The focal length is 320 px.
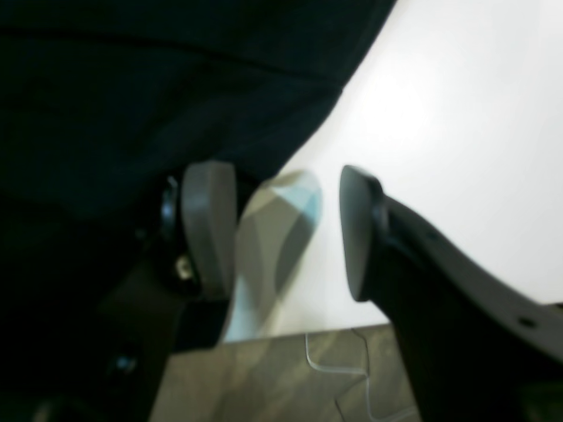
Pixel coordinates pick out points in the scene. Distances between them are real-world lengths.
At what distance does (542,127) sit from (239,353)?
99.3 centimetres

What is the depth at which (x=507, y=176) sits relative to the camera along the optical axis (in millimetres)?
139

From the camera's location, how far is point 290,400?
41.41 inches

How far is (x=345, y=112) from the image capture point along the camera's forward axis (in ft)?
0.393

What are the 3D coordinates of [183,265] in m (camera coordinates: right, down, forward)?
(-0.025, 0.014, 0.083)

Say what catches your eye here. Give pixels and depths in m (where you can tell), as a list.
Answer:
- cable (333,370)
- black cloth (86,116): 0.098 m

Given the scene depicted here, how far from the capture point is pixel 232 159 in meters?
0.105

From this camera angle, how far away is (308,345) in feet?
3.328

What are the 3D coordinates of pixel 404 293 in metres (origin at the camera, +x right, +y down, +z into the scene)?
(0.029, 0.020, 0.076)

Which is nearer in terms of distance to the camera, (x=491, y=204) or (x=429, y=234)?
(x=429, y=234)

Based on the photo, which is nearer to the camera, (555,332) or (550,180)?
(555,332)

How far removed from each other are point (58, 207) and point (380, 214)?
97 mm

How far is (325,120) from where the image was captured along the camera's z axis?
0.116 metres

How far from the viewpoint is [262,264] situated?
12.8 cm

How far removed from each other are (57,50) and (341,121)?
92 mm

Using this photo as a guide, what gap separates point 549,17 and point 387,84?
74 millimetres

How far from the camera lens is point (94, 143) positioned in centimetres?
10.0

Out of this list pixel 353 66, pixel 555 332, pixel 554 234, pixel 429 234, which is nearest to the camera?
pixel 555 332
